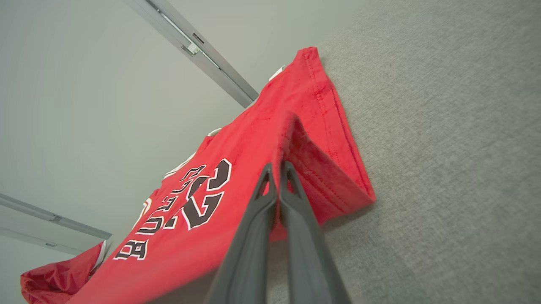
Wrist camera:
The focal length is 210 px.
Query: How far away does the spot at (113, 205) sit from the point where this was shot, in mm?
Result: 860
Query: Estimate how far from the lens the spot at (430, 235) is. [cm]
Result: 10.5
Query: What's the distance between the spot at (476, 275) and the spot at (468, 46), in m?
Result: 0.153
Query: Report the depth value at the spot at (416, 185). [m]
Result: 0.121
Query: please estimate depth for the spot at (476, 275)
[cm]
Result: 8.7
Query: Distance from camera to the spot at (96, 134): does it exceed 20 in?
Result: yes
